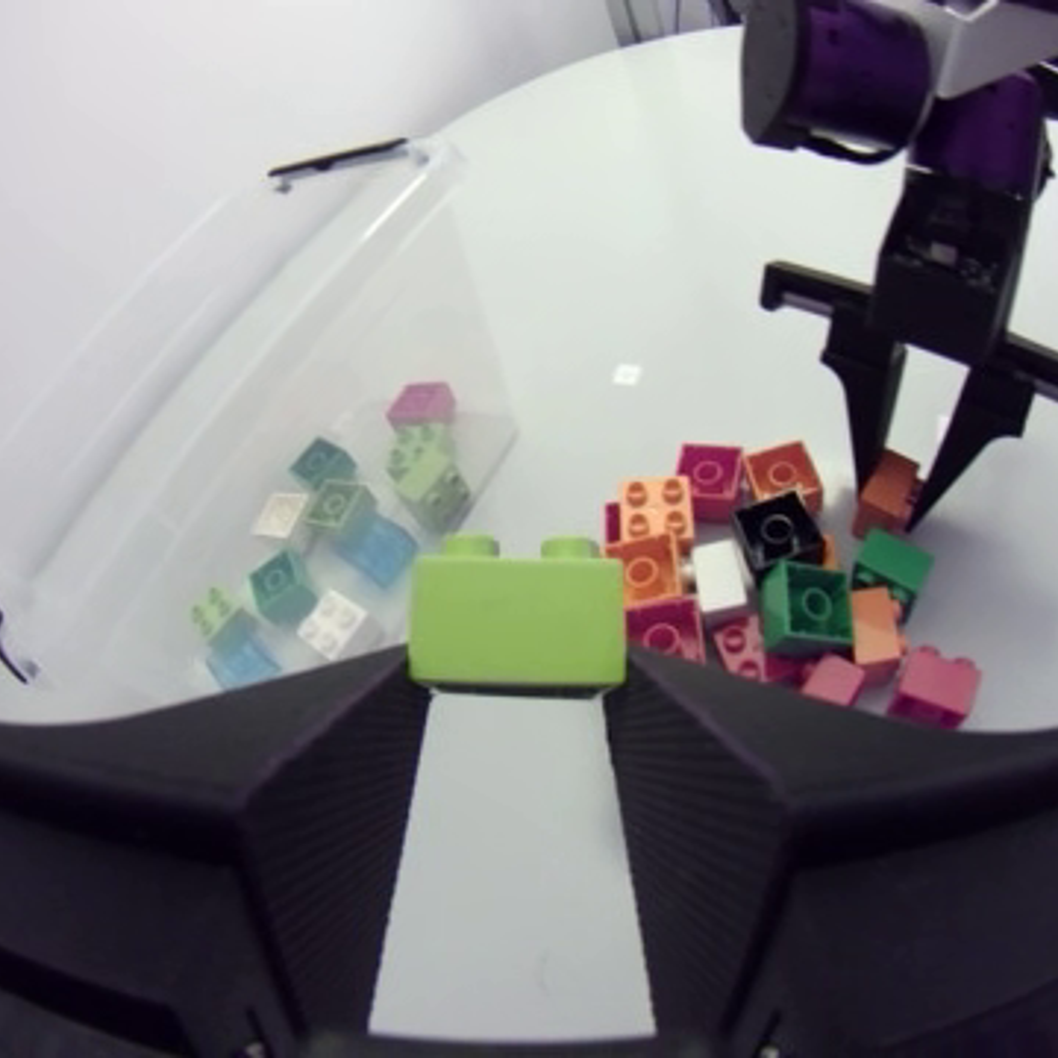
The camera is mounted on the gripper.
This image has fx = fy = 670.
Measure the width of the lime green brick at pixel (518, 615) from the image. That'd be about 19 millimetres.
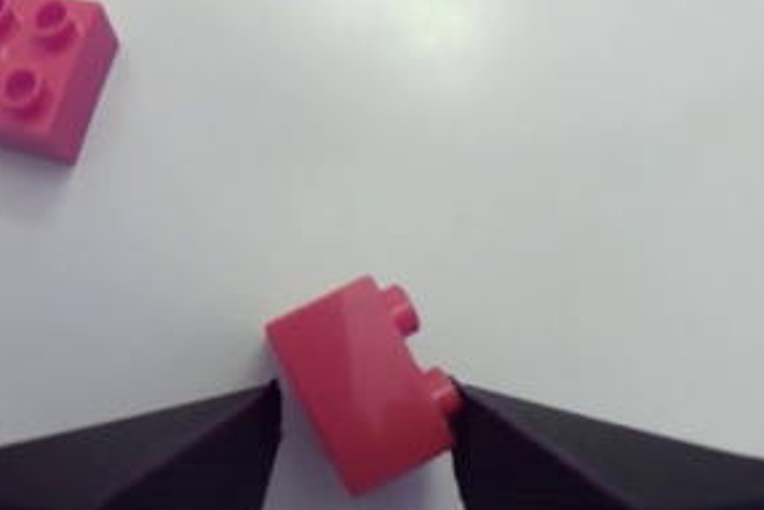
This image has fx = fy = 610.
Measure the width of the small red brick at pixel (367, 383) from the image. That'd be about 20 millimetres.
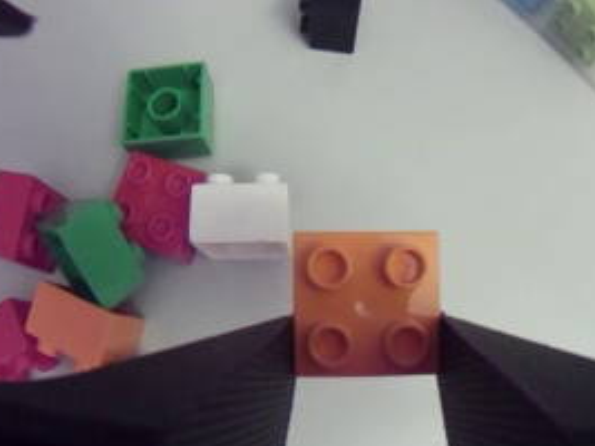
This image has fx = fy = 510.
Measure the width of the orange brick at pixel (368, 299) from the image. That'd be about 30 millimetres.
